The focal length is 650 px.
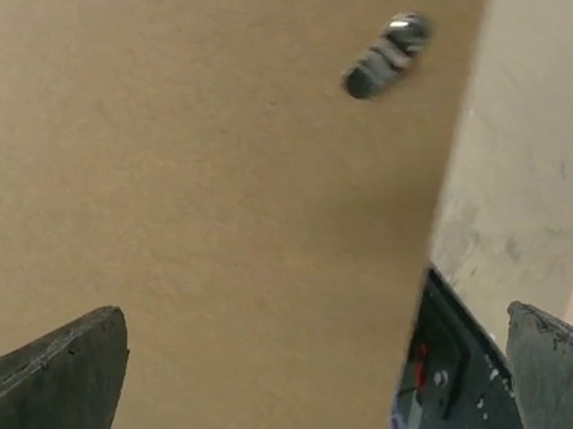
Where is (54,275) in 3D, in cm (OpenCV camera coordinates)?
(-9.0, 2.4, 25.8)

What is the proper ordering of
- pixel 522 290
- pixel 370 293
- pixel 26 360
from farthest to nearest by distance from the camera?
pixel 522 290, pixel 370 293, pixel 26 360

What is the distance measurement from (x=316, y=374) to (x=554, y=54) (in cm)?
30.6

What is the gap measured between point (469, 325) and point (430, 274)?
3.29 inches

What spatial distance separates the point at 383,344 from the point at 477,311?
13.21 inches

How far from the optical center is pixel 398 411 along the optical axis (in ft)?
2.134

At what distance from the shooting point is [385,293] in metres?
0.176

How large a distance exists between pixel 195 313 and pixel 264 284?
0.129 feet

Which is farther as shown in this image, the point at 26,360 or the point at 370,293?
the point at 370,293

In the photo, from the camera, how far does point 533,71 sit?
44.1cm

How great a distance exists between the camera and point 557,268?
397 mm

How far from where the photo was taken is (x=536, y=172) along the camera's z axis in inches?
16.81

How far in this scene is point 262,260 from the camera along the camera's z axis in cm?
19.1

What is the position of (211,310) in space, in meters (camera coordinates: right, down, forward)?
(-0.025, 0.032, 0.221)

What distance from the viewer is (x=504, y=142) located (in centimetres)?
47.3

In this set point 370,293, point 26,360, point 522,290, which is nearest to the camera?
point 26,360

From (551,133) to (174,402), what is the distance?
290 mm

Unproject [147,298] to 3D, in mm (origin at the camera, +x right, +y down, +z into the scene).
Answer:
(-49, 30, 235)

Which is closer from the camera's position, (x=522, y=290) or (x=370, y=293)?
(x=370, y=293)

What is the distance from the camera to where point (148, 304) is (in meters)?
0.237

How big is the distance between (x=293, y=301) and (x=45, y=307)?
13.2 centimetres

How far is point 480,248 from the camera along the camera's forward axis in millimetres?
499
